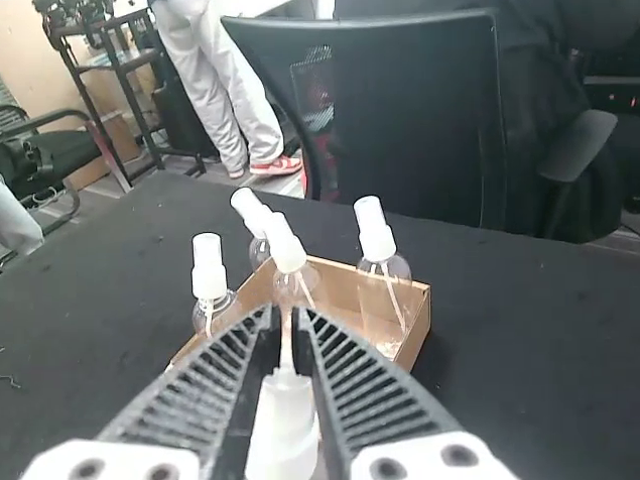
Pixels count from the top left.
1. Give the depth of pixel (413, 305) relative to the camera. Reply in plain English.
About 33.8 centimeters.
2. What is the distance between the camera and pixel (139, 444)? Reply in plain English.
Around 8.0 centimeters.
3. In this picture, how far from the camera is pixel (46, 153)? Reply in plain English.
I'd say 160.5 centimeters.
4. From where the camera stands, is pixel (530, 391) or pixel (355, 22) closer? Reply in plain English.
pixel (530, 391)
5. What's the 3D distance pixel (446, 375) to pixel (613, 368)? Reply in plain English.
approx 11.2 centimeters
